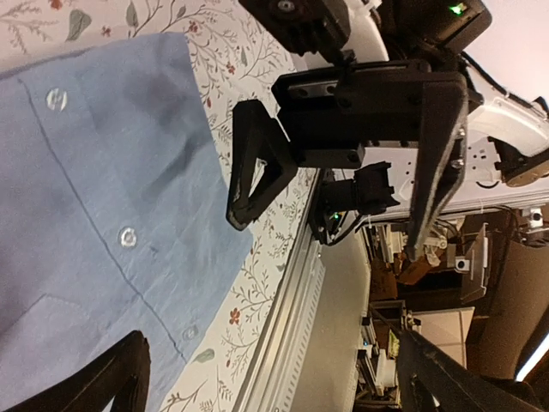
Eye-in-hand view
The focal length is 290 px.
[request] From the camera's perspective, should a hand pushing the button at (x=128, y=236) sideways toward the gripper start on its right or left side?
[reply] left
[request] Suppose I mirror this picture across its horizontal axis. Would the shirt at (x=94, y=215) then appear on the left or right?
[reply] left
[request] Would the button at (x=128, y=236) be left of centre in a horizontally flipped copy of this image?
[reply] no
